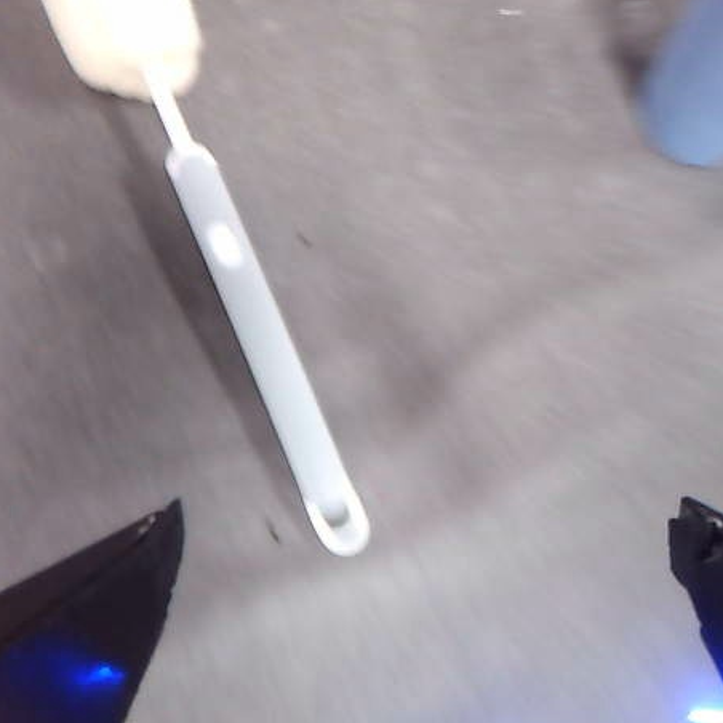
side offset the brush near (250, 314) = 7.1 centimetres to the left
fingertips to the brush near (250, 314) along approach axis = 16.1 centimetres
